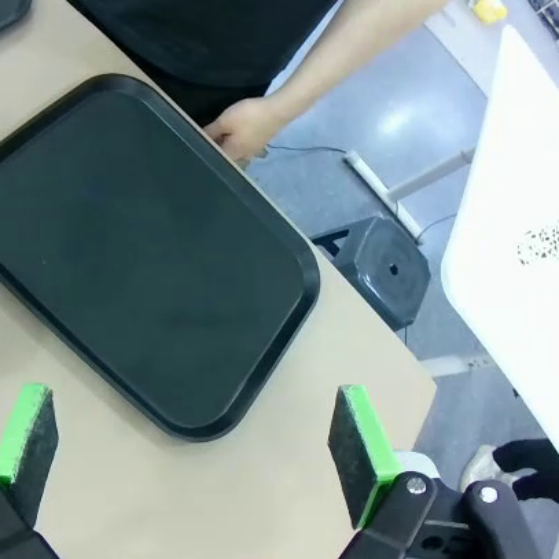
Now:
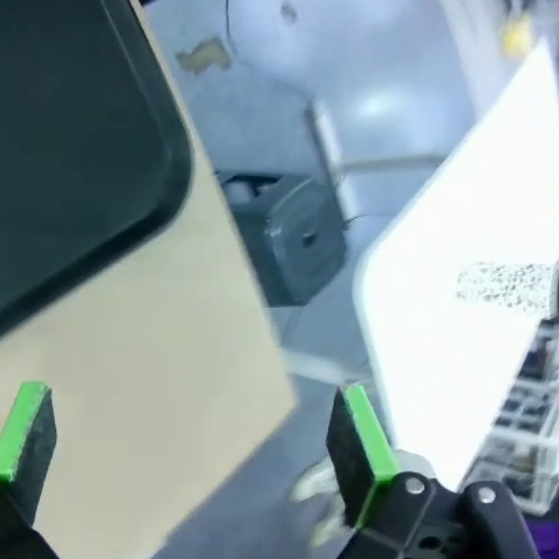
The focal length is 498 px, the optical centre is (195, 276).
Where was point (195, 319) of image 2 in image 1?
[353, 354]
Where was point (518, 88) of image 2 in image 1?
[502, 70]
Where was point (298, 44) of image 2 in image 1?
[312, 106]
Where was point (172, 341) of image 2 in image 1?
[345, 373]
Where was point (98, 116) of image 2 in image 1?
[251, 252]
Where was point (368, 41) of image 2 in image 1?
[366, 75]
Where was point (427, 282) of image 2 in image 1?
[494, 264]
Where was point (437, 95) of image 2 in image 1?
[443, 91]
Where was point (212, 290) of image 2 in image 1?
[356, 332]
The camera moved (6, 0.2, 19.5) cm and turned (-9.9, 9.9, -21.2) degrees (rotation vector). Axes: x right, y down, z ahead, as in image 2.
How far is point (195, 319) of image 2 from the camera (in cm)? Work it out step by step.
In image 1: (353, 354)
Lens distortion: too large to triangulate
Depth ≈ 39.2 cm
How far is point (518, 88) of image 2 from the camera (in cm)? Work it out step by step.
In image 1: (502, 70)
Lens distortion: too large to triangulate
Depth ≈ 92.3 cm
